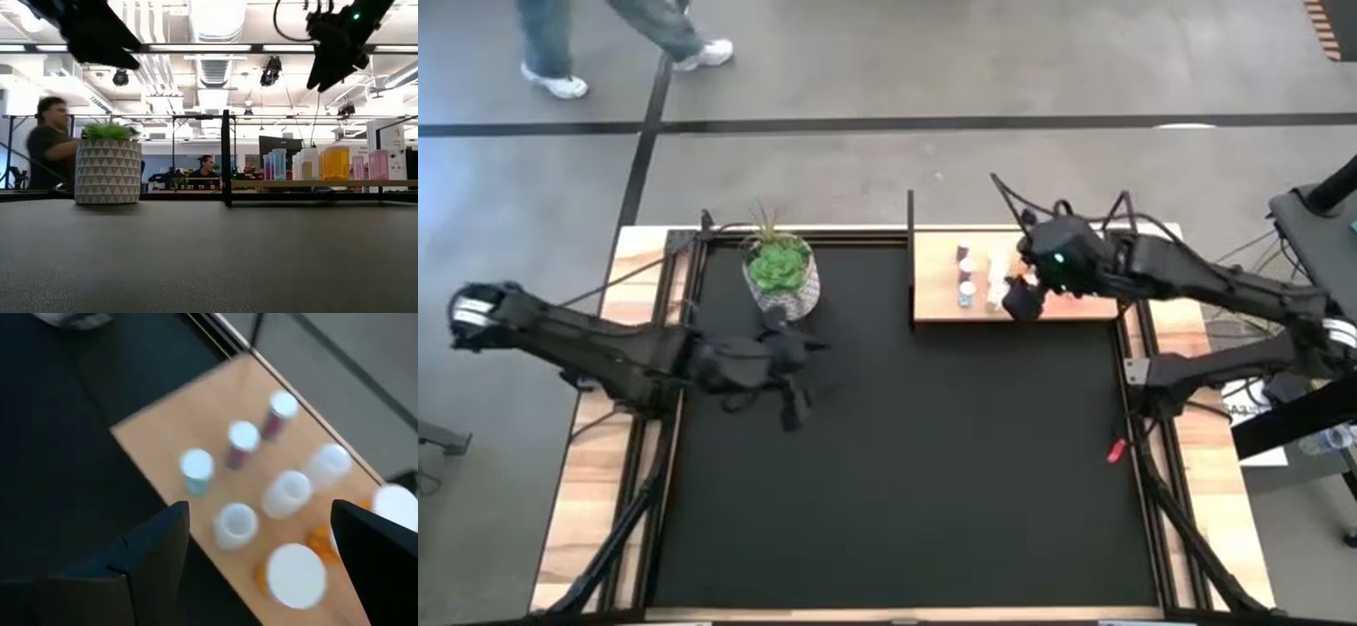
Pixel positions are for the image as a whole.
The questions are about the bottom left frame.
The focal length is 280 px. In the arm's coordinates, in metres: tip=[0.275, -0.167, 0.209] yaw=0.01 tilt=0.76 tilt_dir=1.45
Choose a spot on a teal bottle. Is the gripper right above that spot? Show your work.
Teal bottle: at (197, 470)
Going straight down, the gripper lands at: (230, 556)
Gap right in the image ≈ -0.033 m
Gap up in the image ≈ 0.062 m
Image right, in the arm's axes = (cos(yaw), sin(yaw)) = (cos(0.01), sin(0.01)) = (1.000, 0.010)
Image up, in the arm's axes = (-sin(yaw), cos(yaw)) = (-0.010, 1.000)
Move = gap right × image right + gap up × image up = -0.033 × (1.000, 0.010) + 0.062 × (-0.010, 1.000) = (-0.034, 0.062) m
Goal = tip + move = (0.275, -0.167) + (-0.034, 0.062) = (0.241, -0.105) m
Length of the move = √((-0.034)² + 0.062²) = 0.071 m
Lined up (within 0.02 m)? 0.071 ≥ 0.02, so no
